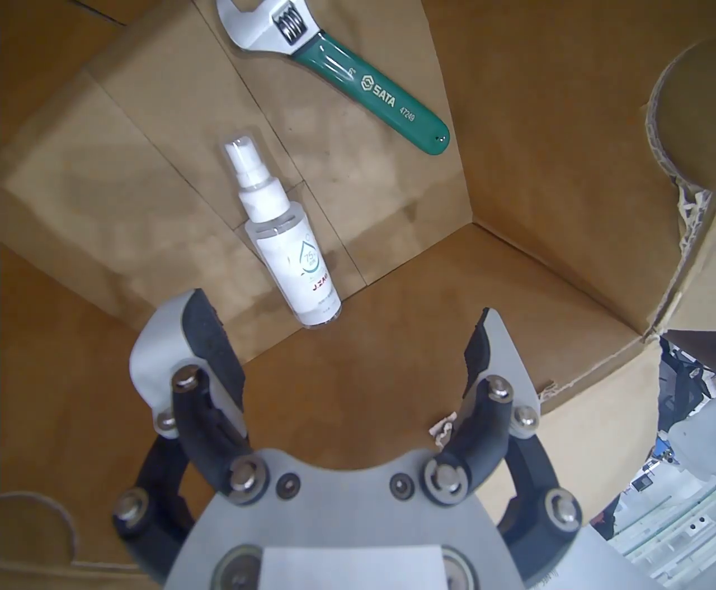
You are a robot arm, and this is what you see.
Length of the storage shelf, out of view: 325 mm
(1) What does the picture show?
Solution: A robot gripper is held over an open cardboard box containing a spray bottle and an adjustable wrench with a green handle.
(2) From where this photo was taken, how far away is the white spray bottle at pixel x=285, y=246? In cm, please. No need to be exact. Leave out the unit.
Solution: 17
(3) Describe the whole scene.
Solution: A two-fingered grey and black gripper reaches into a brown cardboard box from the bottom of the view. Inside the box lie a small clear spray bottle with a white cap and label, and a green-handled adjustable wrench marked SATA. Beyond the box's edge on the right, part of a bright, cluttered room can be seen.
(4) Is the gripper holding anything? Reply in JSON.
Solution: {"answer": "no"}
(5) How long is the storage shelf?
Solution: 325 mm
